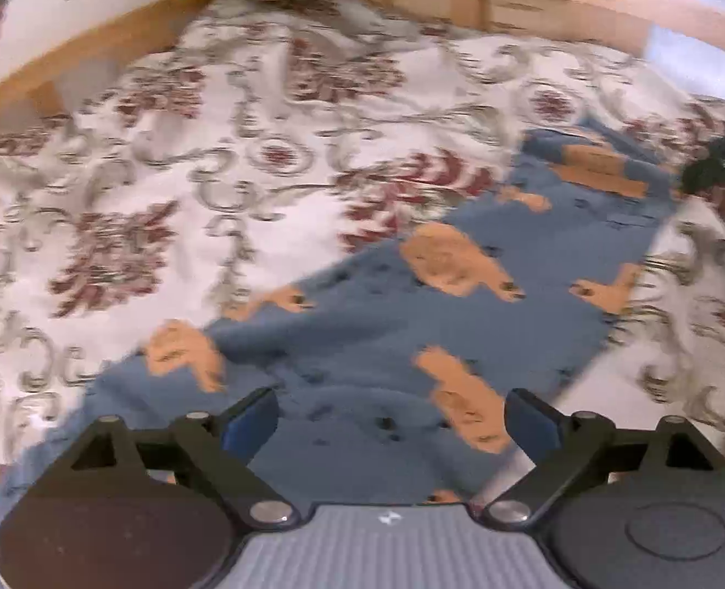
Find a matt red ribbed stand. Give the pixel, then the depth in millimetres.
There isn't a matt red ribbed stand in this view.
From the camera, how far is the floral bedspread near [222, 177]? Answer in a sentence.
The z-distance from the camera to the floral bedspread near [222, 177] is 398 millimetres.
